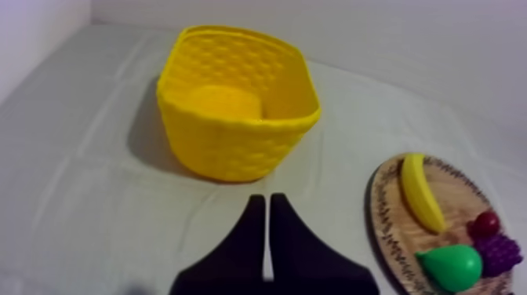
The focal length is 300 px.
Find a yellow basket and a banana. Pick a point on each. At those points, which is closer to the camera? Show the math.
Yellow basket: at (229, 147), depth: about 33.5 cm
Banana: at (421, 201), depth: about 41.0 cm
Depths: 33.5 < 41.0
Closer: yellow basket
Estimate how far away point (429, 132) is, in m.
0.62
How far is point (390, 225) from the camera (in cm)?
39.6
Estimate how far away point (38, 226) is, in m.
0.28
